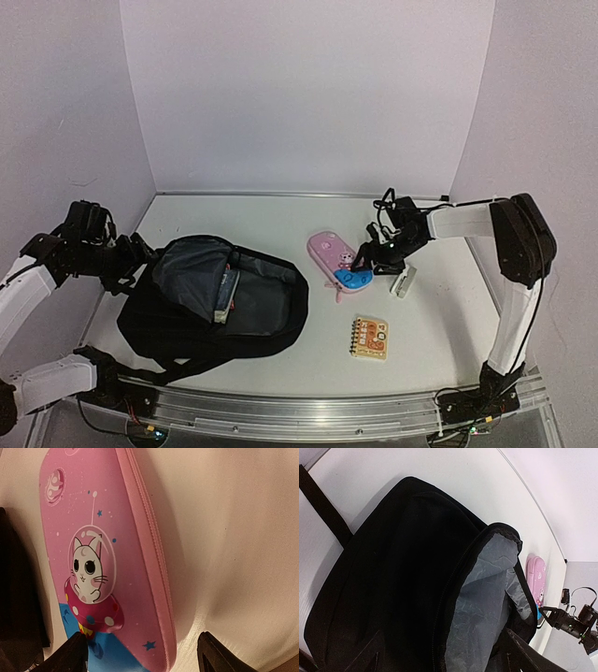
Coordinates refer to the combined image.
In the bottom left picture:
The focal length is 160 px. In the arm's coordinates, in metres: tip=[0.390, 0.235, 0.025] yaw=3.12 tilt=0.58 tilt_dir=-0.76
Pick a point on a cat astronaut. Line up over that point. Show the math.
Cat astronaut: pixel (88, 564)
Spot straight below the gripper: (149, 640)
Error right in the image ≈ -0.031 m
Error up in the image ≈ 0.049 m
Image right, in the arm's axes = (cos(yaw), sin(yaw)) = (cos(3.12), sin(3.12)) = (-1.000, 0.022)
Image up, in the arm's axes = (-sin(yaw), cos(yaw)) = (-0.022, -1.000)
Move = error right × image right + error up × image up = -0.031 × (-1.000, 0.022) + 0.049 × (-0.022, -1.000) = (0.030, -0.050) m
New position = tip + move = (0.390, 0.235) + (0.030, -0.050) = (0.420, 0.185) m
Distance to move = √(0.030² + (-0.050)²) = 0.058 m
Already lined up (within 0.02 m)? 0.058 ≥ 0.02, so no
